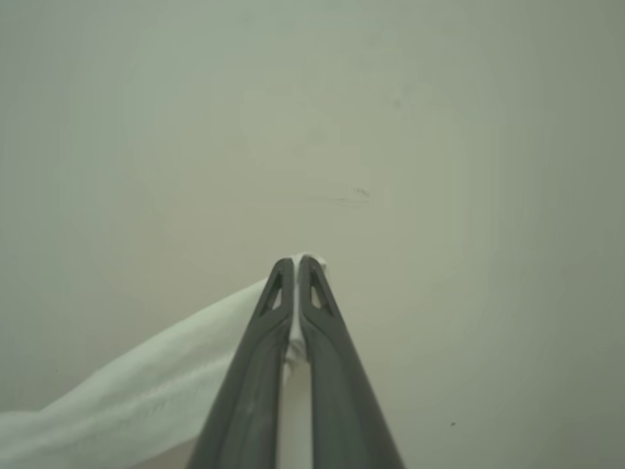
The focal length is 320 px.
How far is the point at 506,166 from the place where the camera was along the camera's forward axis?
1.104ft

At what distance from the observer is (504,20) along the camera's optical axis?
327 mm

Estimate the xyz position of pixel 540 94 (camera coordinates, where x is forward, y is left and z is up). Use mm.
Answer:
(332, -231, 142)

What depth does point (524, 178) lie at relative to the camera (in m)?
0.338

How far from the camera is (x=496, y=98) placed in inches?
13.06

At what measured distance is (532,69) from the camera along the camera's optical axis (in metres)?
0.331

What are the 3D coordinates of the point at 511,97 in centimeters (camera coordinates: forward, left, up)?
(33.2, -20.1, 13.8)

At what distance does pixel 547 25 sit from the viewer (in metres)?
0.328

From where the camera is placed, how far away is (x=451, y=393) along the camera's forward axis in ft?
1.147

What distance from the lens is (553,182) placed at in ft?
1.115

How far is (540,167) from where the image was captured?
33.7cm
